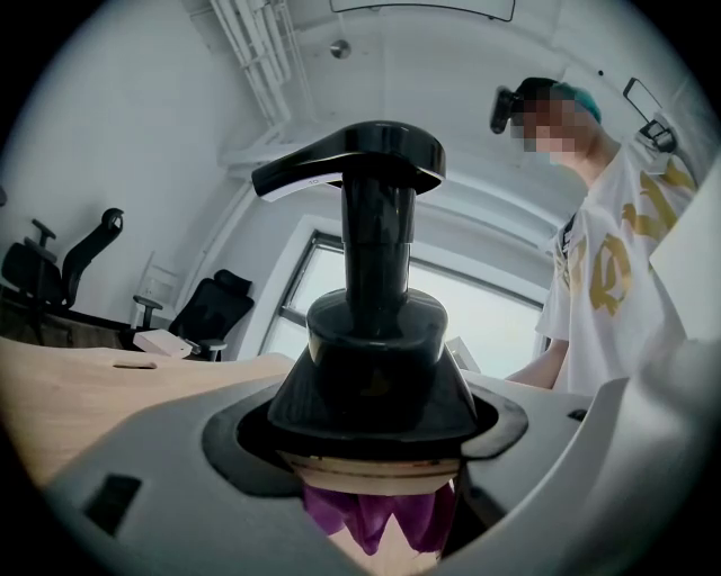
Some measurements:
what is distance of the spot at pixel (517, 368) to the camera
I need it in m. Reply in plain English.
Looking through the camera, the spot at pixel (517, 368) is about 1.170 m away.
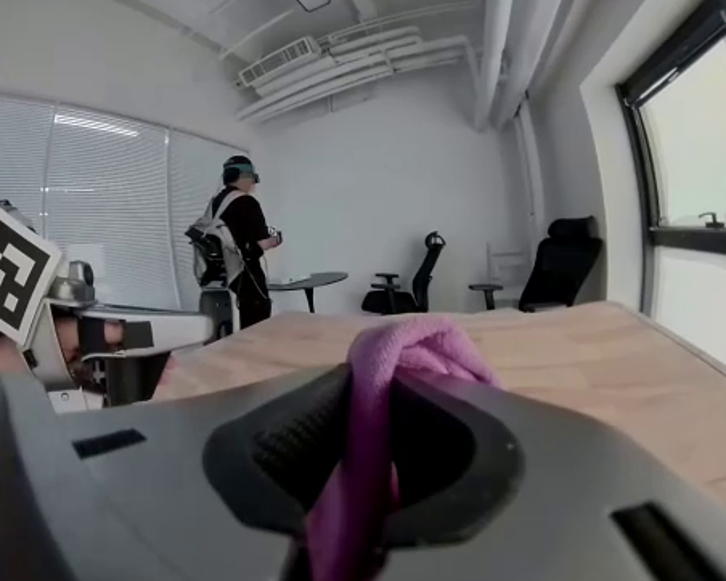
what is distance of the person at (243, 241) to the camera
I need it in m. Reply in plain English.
Looking through the camera, the person at (243, 241) is about 1.281 m away.
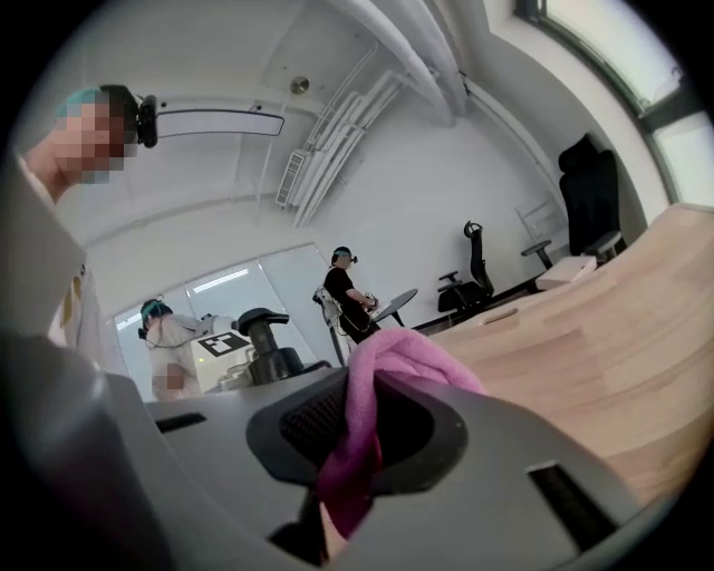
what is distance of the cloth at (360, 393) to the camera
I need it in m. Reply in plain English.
Looking through the camera, the cloth at (360, 393) is about 0.088 m away.
